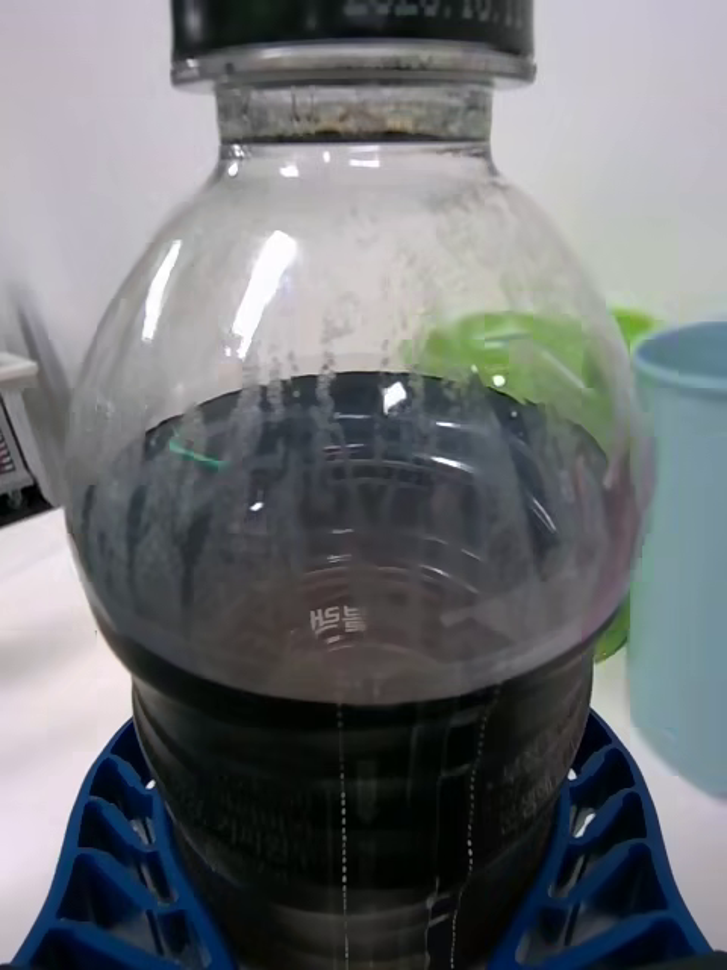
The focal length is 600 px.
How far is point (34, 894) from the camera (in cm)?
31.4
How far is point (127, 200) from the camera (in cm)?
89.2
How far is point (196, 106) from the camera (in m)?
0.691
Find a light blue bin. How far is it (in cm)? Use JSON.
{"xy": [677, 652], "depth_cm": 28.7}
